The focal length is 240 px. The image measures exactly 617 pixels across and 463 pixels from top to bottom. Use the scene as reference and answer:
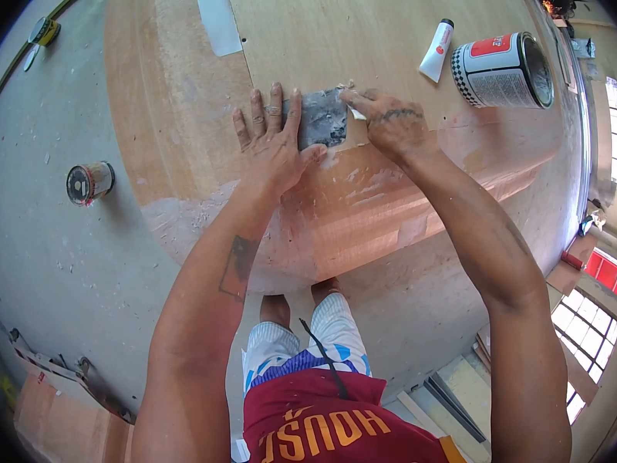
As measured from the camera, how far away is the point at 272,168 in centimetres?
30.3

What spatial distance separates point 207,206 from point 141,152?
0.285 meters

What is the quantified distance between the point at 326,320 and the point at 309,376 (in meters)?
0.183

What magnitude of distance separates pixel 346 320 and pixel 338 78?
0.576 metres

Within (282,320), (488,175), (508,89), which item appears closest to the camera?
(508,89)

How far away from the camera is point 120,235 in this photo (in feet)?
2.758

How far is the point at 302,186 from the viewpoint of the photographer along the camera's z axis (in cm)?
39.4

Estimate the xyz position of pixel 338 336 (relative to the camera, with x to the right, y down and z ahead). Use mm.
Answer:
(76, 271, 564)

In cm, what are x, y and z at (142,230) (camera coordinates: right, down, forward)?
(-74.7, -0.2, 87.8)

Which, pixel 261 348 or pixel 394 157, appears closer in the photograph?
pixel 394 157

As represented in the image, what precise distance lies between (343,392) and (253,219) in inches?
16.50

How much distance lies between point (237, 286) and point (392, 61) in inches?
17.74

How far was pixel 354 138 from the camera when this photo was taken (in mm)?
384

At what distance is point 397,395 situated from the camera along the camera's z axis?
6.375ft

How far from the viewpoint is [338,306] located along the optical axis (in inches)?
25.60

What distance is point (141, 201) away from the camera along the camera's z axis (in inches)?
19.95

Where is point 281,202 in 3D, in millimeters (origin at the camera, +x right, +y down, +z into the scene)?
(-45, -48, 394)

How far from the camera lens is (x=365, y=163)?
1.325 feet

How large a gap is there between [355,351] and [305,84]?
588mm

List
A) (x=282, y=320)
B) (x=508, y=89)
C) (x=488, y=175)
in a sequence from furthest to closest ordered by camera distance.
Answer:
(x=282, y=320) > (x=488, y=175) > (x=508, y=89)

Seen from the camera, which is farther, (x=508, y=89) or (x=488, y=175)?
(x=488, y=175)

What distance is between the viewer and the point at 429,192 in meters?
0.262

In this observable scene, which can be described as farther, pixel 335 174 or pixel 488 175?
pixel 488 175
